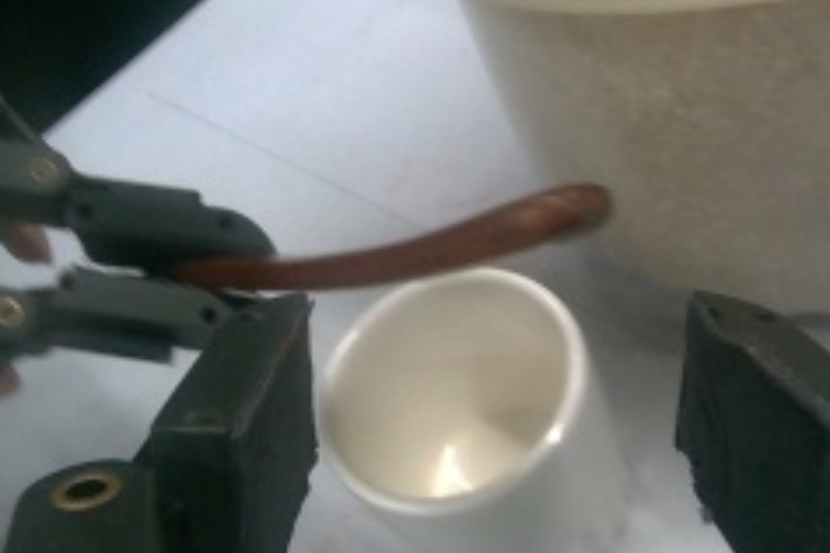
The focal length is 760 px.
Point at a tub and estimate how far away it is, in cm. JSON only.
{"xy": [824, 113], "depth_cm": 14.4}
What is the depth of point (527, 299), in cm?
17.9
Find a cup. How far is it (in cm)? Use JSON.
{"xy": [460, 428], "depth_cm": 22.2}
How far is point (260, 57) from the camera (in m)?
0.437
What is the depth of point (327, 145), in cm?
36.5
